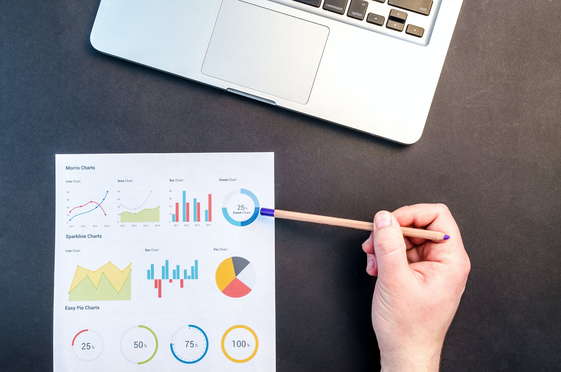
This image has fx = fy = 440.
The object referred to as the wooden pencil is roughly 175 mm long.
The real width of the wooden pencil is roughly 6 mm.
The wooden pencil has a depth from the camera of 400 mm.
